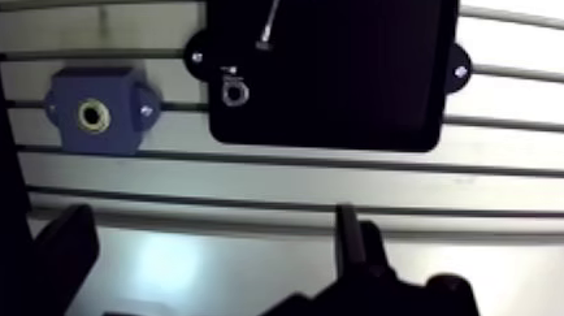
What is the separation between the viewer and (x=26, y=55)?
0.43m

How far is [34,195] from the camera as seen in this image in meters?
0.50

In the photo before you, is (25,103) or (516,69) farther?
(25,103)

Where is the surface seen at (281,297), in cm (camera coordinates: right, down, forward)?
(-0.1, 15.1, 52.8)

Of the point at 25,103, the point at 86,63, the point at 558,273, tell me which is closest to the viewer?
the point at 86,63

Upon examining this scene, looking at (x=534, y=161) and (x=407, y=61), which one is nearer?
(x=407, y=61)

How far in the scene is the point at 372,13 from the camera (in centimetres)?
38.4

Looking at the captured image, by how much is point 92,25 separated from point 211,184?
0.614ft

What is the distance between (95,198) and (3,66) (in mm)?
168

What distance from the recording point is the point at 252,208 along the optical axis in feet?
1.61

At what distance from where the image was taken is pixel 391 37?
0.39 meters

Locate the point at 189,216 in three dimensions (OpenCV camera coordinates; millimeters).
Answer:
(-95, 59, 500)

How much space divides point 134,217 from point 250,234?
4.89 inches

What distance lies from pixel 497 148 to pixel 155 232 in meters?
0.35

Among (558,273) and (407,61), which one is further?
(558,273)

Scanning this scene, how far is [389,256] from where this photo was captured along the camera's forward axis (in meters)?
0.49

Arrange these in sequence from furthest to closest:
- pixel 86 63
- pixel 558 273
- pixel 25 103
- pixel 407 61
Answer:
pixel 558 273 > pixel 25 103 > pixel 86 63 > pixel 407 61

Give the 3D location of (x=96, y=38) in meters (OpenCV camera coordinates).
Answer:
(-0.166, -0.106, 0.415)

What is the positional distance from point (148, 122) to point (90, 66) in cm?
7.7

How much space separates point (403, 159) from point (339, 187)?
66 mm

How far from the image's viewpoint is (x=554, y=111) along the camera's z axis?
0.41 meters

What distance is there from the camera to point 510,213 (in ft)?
1.56

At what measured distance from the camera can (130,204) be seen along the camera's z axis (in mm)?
498
